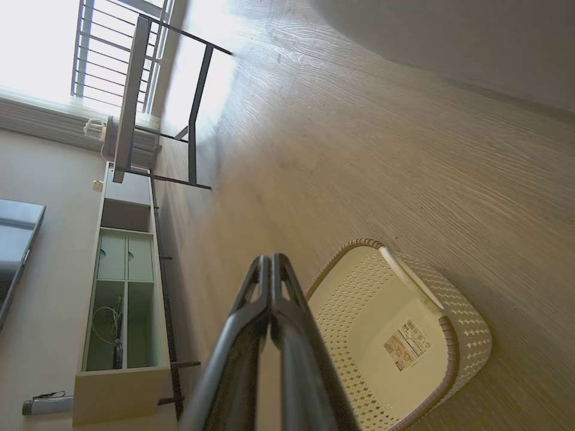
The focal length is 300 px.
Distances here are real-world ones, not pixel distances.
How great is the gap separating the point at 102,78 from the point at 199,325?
2.94 metres

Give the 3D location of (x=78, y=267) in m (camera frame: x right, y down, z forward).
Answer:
(-1.407, 0.355, 1.897)

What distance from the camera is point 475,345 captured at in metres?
0.36

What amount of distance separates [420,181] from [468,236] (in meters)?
0.13

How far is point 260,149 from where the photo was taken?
3.604 feet

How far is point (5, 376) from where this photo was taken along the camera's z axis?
49.50 inches

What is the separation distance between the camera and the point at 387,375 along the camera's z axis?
1.722 ft

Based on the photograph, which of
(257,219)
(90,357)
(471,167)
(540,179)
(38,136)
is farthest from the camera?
(38,136)

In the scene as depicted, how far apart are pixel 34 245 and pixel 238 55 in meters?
1.83

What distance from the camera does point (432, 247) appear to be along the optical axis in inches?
19.88

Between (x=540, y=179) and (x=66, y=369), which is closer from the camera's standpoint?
(x=540, y=179)

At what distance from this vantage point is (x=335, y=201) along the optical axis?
71.9cm

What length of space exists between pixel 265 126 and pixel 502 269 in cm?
87.7

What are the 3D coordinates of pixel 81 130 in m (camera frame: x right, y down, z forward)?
(-2.144, -0.885, 2.912)

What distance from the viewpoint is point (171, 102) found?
9.540 ft

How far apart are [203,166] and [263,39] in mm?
762

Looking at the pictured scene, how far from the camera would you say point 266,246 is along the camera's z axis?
0.97 m

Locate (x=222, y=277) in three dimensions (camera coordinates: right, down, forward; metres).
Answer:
(-0.274, 0.263, 1.245)

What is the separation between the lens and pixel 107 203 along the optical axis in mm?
2013

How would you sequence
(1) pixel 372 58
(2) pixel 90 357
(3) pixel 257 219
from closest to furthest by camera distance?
1. (1) pixel 372 58
2. (3) pixel 257 219
3. (2) pixel 90 357

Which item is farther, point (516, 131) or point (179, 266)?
point (179, 266)

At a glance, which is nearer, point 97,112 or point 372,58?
point 372,58

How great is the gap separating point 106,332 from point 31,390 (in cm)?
39.0
